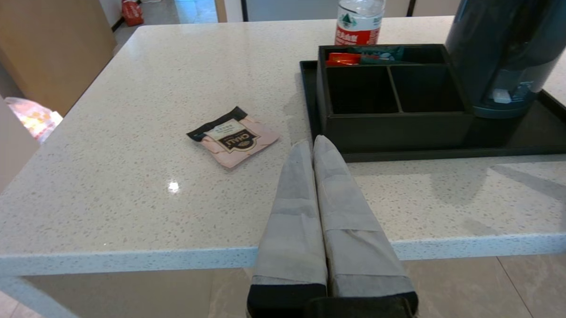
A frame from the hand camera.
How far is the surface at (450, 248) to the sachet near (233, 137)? Somewhere around 27.1 centimetres.
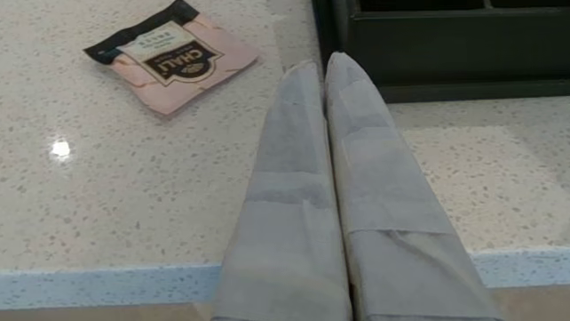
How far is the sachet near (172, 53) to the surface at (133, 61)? Somewhere around 2.6 centimetres.
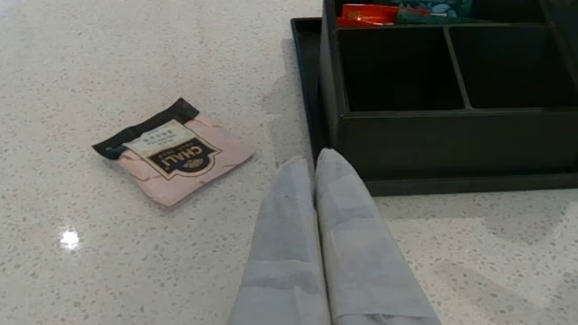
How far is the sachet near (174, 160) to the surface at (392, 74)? Somewhere around 16.1 centimetres.
